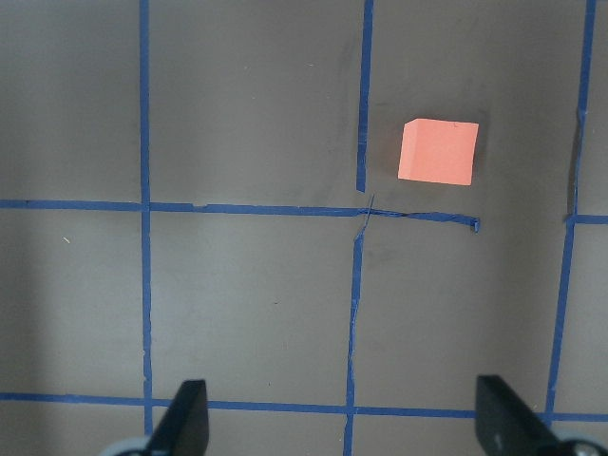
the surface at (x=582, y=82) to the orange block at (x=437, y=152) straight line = 7.6 in
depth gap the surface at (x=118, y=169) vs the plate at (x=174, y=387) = Not in frame
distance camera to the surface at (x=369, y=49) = 18.4 in
